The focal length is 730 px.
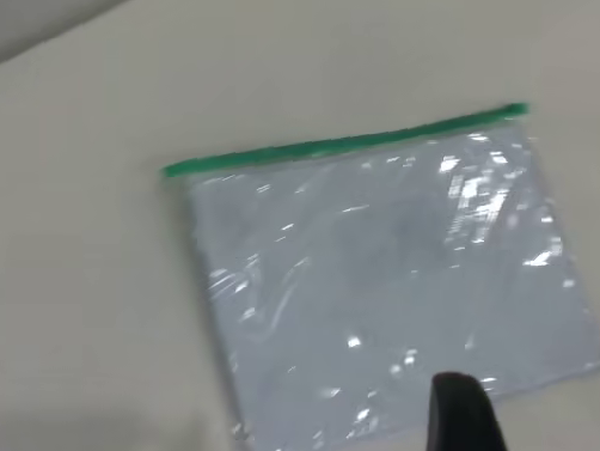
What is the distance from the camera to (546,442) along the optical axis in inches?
22.26

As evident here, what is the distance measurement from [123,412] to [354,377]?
17.1 centimetres

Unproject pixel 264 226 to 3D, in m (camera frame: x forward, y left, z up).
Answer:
(0.572, 0.028, -0.001)

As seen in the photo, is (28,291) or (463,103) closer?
(28,291)

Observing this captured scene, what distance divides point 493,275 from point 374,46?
225 mm

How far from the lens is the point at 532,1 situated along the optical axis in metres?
0.696

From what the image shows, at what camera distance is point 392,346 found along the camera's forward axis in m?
0.569

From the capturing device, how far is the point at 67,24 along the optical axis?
587 millimetres

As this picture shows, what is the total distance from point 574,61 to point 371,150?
0.225 m

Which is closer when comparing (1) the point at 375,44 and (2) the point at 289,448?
(2) the point at 289,448

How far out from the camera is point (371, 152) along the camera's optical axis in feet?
2.019

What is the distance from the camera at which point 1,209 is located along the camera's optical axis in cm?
53.1

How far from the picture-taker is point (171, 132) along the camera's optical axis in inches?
22.73

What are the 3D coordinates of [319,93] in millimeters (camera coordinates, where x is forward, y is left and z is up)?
(621, -17, 110)

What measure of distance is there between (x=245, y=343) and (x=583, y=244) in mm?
307

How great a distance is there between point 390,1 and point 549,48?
0.155 meters

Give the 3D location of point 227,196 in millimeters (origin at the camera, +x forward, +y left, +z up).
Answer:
(573, 56, 22)

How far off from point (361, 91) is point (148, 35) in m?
0.180

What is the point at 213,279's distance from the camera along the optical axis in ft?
1.790

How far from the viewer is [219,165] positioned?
1.898 feet

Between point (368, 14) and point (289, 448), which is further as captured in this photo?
point (368, 14)
